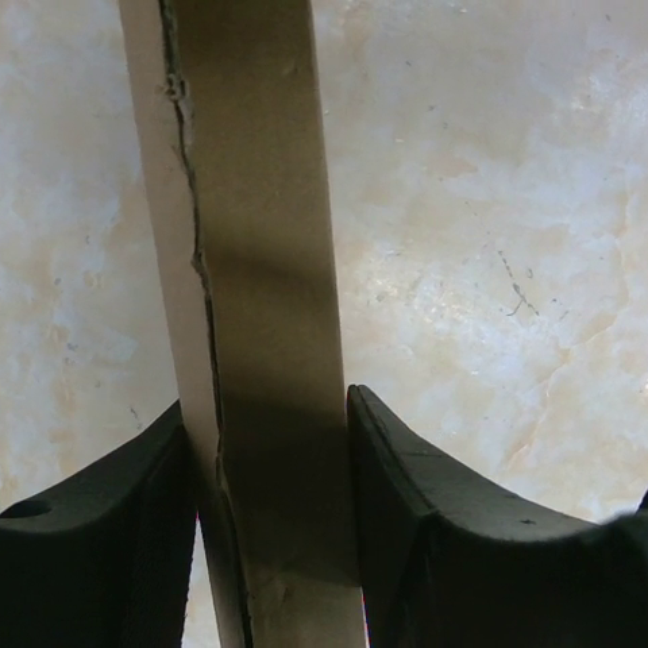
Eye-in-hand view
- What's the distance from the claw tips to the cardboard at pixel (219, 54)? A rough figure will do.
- I'd put it at 3 in.
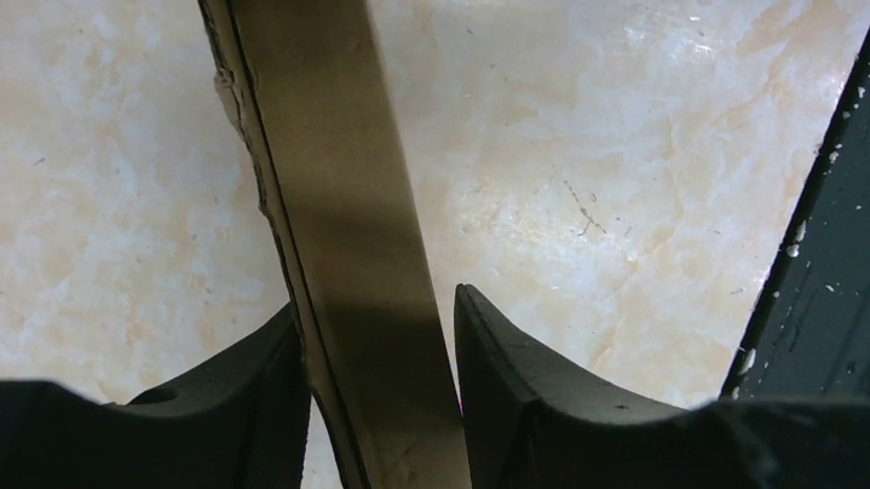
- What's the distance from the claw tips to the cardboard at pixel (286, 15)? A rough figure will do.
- I'd put it at 3 in.
